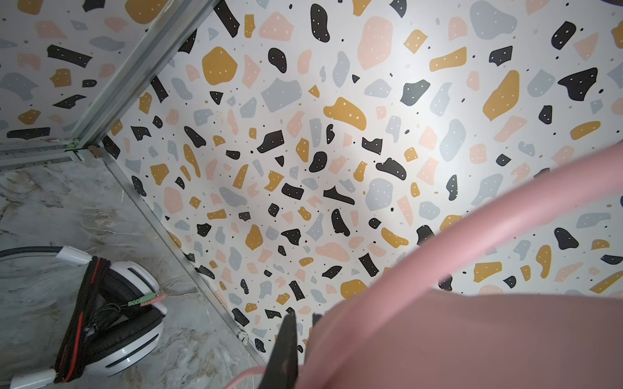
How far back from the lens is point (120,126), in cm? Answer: about 47 centimetres
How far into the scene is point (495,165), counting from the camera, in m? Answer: about 0.36 metres
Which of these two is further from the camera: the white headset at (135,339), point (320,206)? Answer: point (320,206)
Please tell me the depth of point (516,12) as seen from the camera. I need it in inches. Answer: about 12 inches
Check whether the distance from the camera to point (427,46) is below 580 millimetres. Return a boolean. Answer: true
